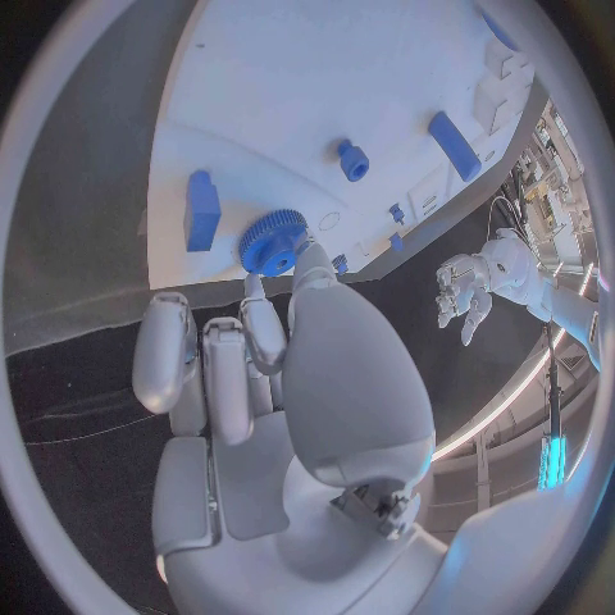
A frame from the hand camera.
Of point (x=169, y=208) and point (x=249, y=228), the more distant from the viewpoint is point (x=249, y=228).
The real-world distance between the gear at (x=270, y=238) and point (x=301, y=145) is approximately two inches.
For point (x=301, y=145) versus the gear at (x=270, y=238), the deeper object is the gear at (x=270, y=238).
